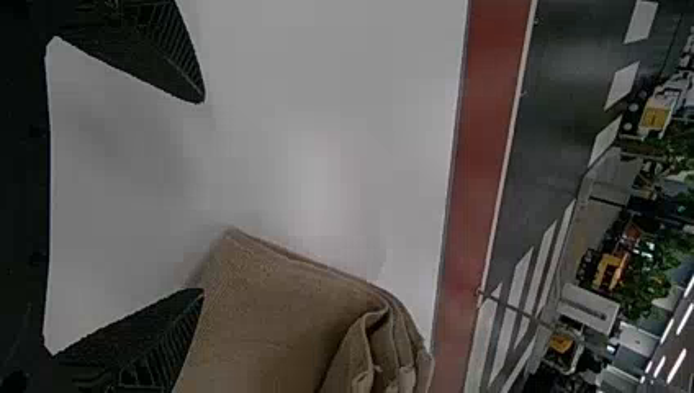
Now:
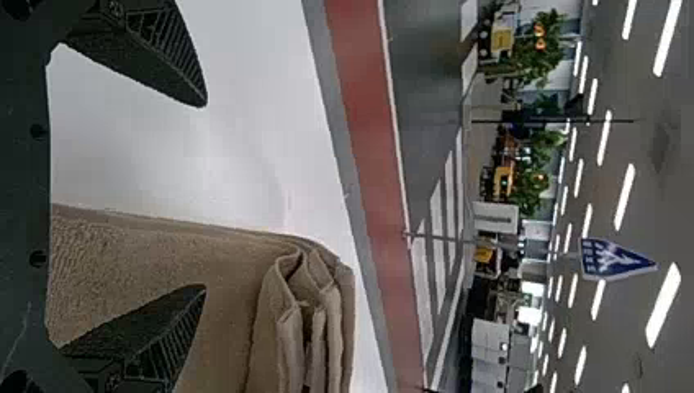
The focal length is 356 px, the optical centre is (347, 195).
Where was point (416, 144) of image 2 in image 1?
[519, 204]
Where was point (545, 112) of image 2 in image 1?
[687, 211]
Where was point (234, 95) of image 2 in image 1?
[381, 158]
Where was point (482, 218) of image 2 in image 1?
[569, 303]
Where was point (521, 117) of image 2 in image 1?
[653, 207]
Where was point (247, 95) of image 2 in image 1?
[391, 159]
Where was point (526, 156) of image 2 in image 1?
[647, 252]
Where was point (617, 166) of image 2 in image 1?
out of view
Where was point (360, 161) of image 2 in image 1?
[456, 205]
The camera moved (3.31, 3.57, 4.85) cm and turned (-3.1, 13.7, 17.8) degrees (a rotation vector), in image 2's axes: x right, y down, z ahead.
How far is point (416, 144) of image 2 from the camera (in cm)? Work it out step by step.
In image 1: (519, 204)
Lens distortion: small
With the camera's turn undone = (519, 204) rotated by (3.1, -13.7, -17.8) degrees = (417, 148)
Parallax in y = 148 - 144 = 4 px, too small to triangulate
Depth ≈ 385.8 cm
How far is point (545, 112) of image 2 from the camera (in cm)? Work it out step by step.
In image 1: (687, 211)
Lens distortion: small
With the camera's turn undone = (687, 211) rotated by (3.1, -13.7, -17.8) degrees = (543, 115)
Parallax in y = 115 - 112 = 3 px, too small to triangulate
Depth ≈ 711.0 cm
